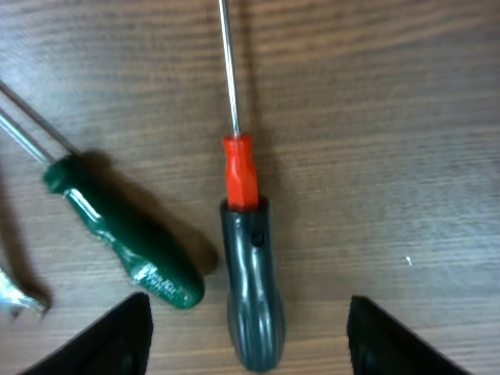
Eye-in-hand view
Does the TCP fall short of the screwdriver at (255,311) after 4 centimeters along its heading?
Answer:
No.
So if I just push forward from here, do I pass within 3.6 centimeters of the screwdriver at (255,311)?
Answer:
Yes.
